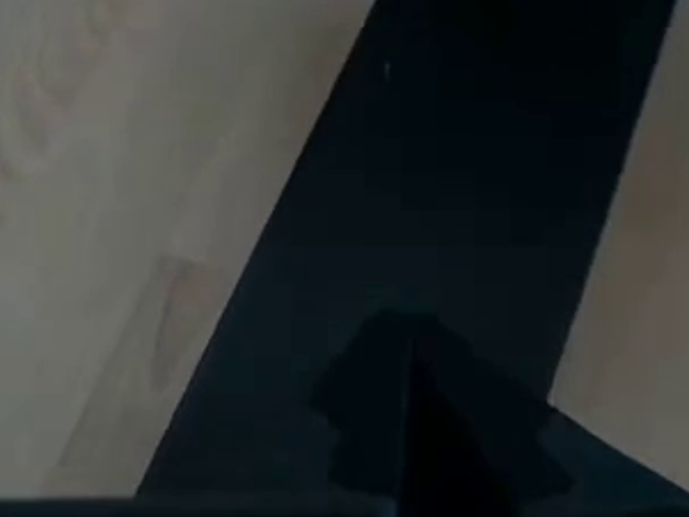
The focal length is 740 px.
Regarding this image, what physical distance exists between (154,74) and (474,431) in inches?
5.51

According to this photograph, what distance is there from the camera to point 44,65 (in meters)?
0.187

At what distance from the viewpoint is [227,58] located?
18.1 centimetres

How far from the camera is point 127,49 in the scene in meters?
0.185

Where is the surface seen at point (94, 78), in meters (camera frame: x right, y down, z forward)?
(-0.063, -0.045, 0.184)

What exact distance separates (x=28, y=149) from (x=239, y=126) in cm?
5.3

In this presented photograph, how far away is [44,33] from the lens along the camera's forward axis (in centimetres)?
18.9

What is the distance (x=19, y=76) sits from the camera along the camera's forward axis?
18.7 centimetres

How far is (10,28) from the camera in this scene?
0.626 ft

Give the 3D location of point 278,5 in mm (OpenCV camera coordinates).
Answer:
(-17, -63, 183)

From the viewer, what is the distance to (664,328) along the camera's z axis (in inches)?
5.84

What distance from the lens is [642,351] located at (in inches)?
5.82

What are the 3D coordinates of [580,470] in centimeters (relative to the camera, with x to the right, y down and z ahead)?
(2.0, 1.8, 6.5)

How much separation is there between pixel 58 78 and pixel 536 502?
0.166 m

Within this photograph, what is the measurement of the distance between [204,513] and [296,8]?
0.538 feet

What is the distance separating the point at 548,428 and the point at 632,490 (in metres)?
0.012

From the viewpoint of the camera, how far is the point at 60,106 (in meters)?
0.183
